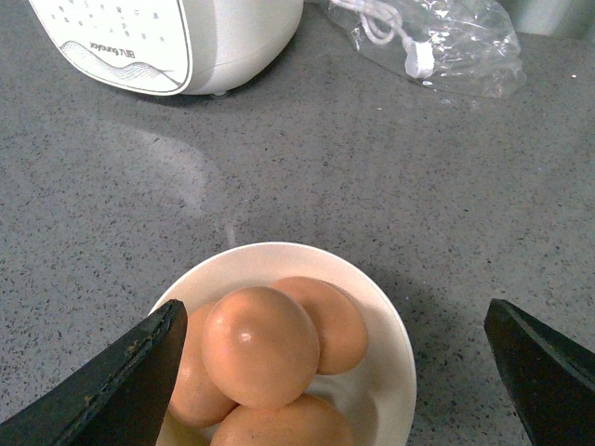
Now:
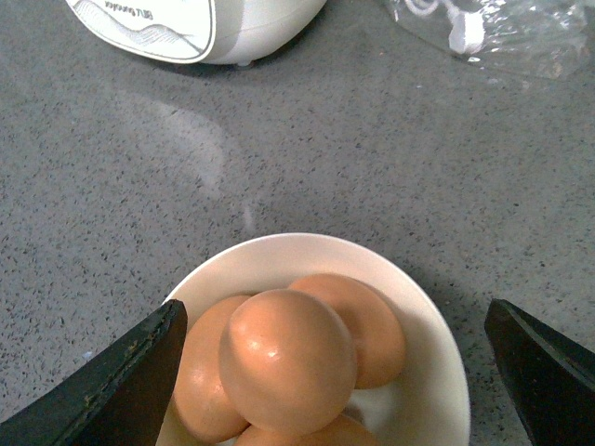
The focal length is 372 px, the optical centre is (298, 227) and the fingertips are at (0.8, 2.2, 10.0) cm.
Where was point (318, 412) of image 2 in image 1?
[287, 385]
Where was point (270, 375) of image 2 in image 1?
[244, 355]
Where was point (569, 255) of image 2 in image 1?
[511, 251]
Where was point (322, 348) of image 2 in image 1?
[287, 332]
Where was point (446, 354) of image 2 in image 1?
[399, 342]
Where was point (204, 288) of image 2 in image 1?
[189, 294]
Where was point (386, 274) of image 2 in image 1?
[349, 275]
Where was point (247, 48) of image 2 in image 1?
[222, 80]
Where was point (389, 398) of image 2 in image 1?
[354, 383]
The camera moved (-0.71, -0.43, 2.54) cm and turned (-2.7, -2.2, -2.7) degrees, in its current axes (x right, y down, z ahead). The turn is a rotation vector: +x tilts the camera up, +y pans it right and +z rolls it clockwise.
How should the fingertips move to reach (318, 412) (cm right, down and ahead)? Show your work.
Match in image 1: (287, 385)
Lens distortion: small
Corrected for the turn = (287, 385) rotated by (2.7, 2.2, 2.7) degrees = (294, 364)
Shift in y = 364 − 412 = -48 px
Pixels from centre = 364 − 227 = 137 px
Depth = (focal length × move down − pixels from centre × move ahead) / shift = (372 × (-0.43) − 137 × 2.54) / (-48) = (-159.96 − 347.98) / (-48) = -507.94 / (-48) = 10.6 cm
Right of the camera = (x − centre x) × depth / focal length = (318 − 298) × 10.6 / 372 = 0.6 cm
Down from the camera = (y − centre y) × depth / focal length = (412 − 227) × 10.6 / 372 = 5.3 cm
Offset = (right, down, depth) − fingertips = (0.6, 5.3, 10.6) − (0.8, 2.2, 10.0) = (-0.2, 3.1, 0.6) cm
Between the fingers? no
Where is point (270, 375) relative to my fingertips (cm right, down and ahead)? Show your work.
Match in image 1: (244, 355)
Lens distortion: small
Corrected for the turn = (244, 355) rotated by (2.7, 2.2, 2.7) degrees = (254, 333)
Shift in y = 333 − 375 = -42 px
Pixels from centre = 333 − 227 = 106 px
Depth = (focal length × move down − pixels from centre × move ahead) / shift = (372 × (-0.43) − 106 × 2.54) / (-42) = (-159.96 − 269.24) / (-42) = -429.2 / (-42) = 10.2 cm
Right of the camera = (x − centre x) × depth / focal length = (270 − 298) × 10.2 / 372 = -0.8 cm
Down from the camera = (y − centre y) × depth / focal length = (375 − 227) × 10.2 / 372 = 4.1 cm
Offset = (right, down, depth) − fingertips = (-0.8, 4.1, 10.2) − (0.8, 2.2, 10.0) = (-1.6, 1.9, 0.2) cm
Between the fingers? maybe
